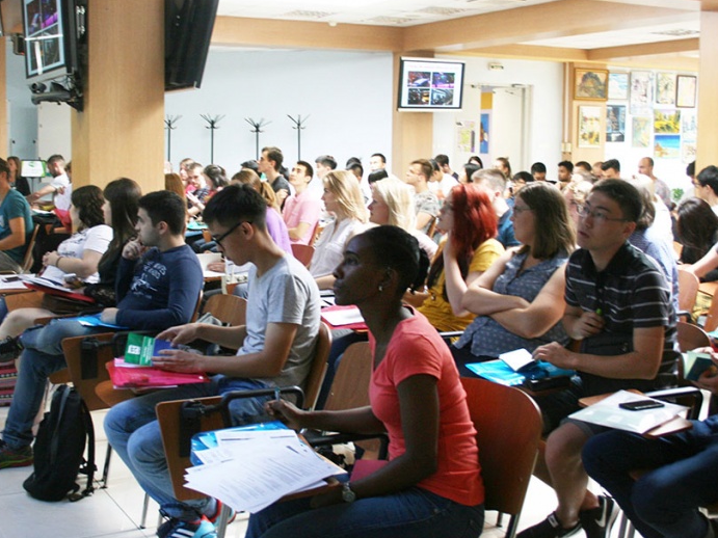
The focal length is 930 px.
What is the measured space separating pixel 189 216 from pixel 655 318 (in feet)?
21.5

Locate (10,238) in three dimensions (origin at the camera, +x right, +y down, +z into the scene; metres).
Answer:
(-2.59, -0.23, 6.89)

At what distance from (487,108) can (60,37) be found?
12.2 metres

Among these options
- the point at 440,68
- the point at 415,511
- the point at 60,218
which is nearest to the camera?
the point at 415,511

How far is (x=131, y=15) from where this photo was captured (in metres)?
6.34

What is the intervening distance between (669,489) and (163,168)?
187 inches

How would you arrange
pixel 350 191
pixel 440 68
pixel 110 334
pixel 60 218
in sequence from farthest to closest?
pixel 440 68, pixel 60 218, pixel 350 191, pixel 110 334

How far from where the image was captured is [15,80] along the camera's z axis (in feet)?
55.8

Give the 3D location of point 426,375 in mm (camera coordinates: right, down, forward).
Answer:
(154, 243, 2150)

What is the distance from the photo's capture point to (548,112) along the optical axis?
17664mm

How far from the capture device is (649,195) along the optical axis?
4.66m

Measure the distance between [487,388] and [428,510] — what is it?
1.29 feet

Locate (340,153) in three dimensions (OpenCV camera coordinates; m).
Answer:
(-0.34, -2.07, 16.67)

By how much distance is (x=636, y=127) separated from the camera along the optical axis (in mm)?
18613

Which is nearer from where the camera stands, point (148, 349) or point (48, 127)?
point (148, 349)

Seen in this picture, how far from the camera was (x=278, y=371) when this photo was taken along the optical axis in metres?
3.05

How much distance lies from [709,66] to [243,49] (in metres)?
8.83

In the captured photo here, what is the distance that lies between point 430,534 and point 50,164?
1215 centimetres

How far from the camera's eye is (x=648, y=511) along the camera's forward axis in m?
2.57

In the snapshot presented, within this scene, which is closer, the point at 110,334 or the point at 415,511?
the point at 415,511

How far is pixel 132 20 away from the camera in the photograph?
6.34 meters

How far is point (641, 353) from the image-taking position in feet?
9.99
